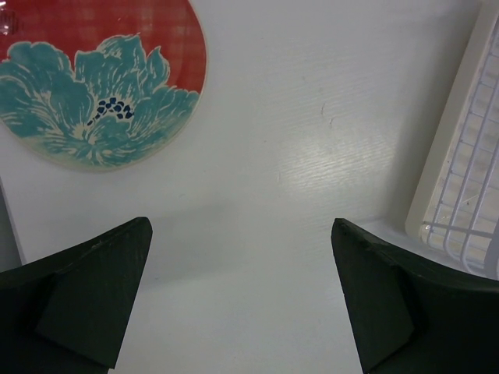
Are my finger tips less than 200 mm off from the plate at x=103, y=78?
No.
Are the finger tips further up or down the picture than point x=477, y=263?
Up.
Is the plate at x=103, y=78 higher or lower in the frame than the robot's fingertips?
Higher.
